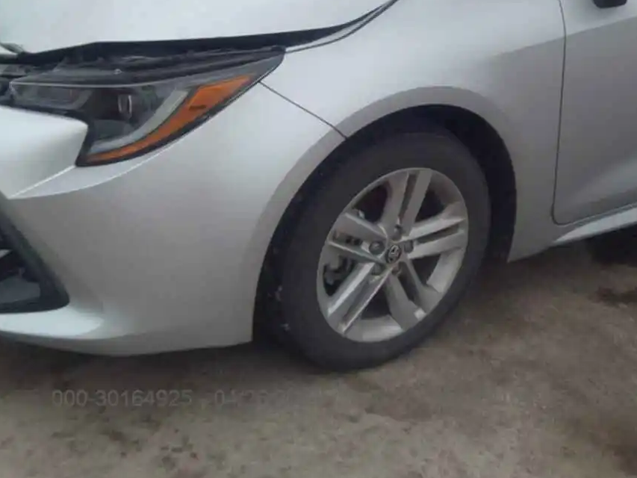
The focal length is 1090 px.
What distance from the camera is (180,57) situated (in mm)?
2504

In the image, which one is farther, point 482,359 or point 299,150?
point 482,359

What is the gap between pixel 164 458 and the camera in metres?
2.67

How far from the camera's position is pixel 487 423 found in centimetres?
282

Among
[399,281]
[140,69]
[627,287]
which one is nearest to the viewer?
[140,69]

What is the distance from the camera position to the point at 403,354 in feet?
10.0

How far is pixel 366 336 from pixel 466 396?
0.31 metres

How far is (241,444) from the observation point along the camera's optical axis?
272cm

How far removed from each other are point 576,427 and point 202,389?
0.97 metres

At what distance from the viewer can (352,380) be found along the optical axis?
9.69ft

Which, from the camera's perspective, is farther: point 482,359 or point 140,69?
point 482,359

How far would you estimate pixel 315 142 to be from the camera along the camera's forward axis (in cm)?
253

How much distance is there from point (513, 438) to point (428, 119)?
0.83 metres

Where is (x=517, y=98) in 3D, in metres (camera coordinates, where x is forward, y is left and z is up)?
(2.88, -0.53, 0.37)

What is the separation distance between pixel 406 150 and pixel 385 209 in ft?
0.58

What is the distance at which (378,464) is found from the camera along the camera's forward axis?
8.74 ft

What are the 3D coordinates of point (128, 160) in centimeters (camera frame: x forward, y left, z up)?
(244, 41, 17)

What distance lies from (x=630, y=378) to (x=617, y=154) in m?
0.65

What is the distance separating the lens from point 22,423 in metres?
2.77

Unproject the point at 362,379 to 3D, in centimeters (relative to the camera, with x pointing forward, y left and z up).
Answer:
(296, -12, -37)

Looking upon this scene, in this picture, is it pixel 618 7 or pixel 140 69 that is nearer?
pixel 140 69

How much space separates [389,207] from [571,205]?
0.67 meters

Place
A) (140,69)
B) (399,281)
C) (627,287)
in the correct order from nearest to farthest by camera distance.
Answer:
1. (140,69)
2. (399,281)
3. (627,287)
